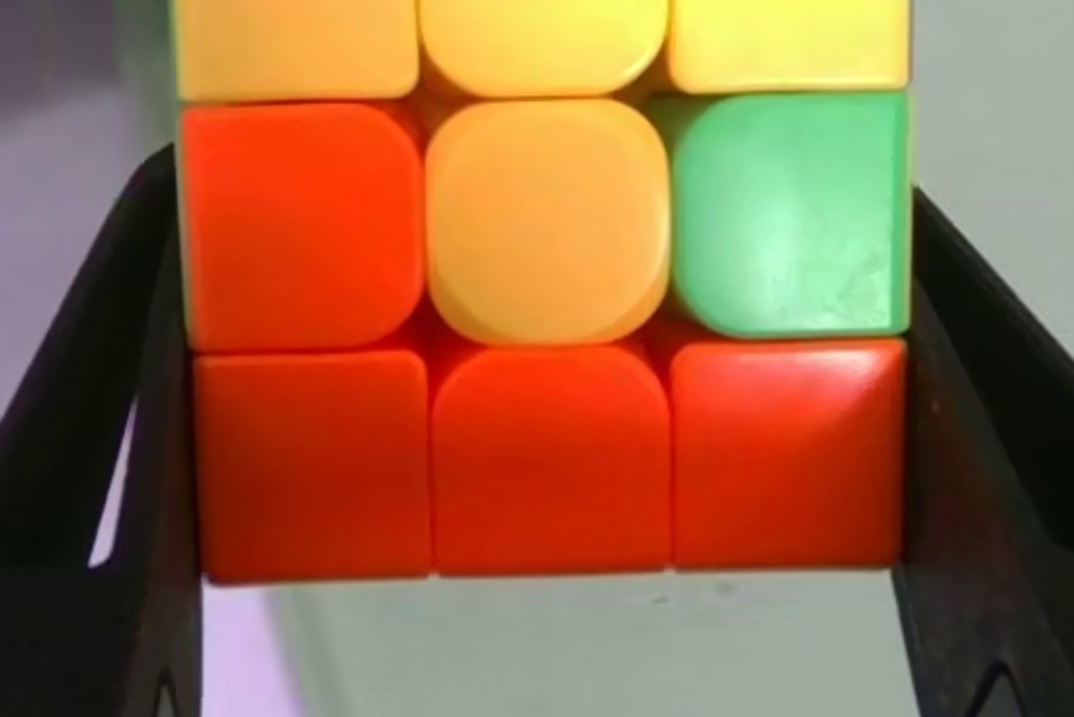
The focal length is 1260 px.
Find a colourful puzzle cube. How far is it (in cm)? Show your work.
Location: (541, 204)
Edges: (183, 219), (909, 202)
Size in pixels = √((909 − 183)² + (219 − 202)²) = 726 px
Actual size ≈ 6.2 cm
Depth = focal length × actual size / size in pixels = 1260 × 6.2 / 726 = 10.8 cm
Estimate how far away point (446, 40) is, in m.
0.106
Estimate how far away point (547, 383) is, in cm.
10.9
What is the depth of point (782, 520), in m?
0.110
